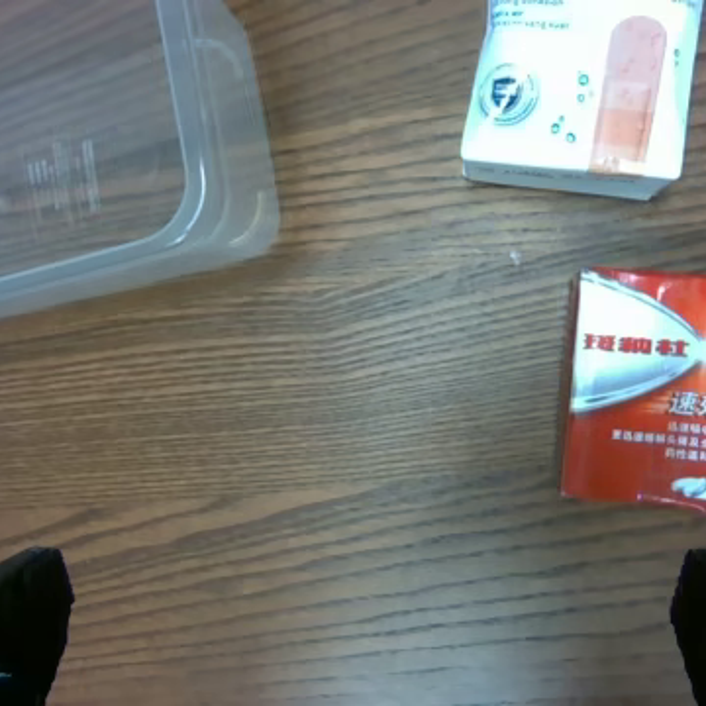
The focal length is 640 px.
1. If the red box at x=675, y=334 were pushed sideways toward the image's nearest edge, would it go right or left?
Right
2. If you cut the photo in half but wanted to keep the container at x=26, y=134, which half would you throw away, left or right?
Right
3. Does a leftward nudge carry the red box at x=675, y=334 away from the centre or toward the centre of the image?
Toward the centre
